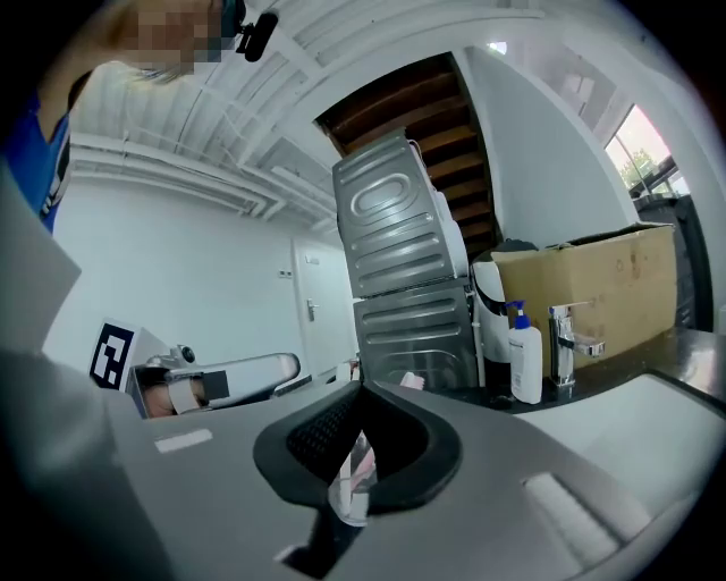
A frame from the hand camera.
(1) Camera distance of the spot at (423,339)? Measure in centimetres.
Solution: 66
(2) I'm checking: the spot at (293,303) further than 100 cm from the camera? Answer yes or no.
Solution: yes
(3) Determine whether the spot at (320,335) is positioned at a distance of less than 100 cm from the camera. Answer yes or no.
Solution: no
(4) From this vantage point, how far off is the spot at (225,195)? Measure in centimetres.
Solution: 148
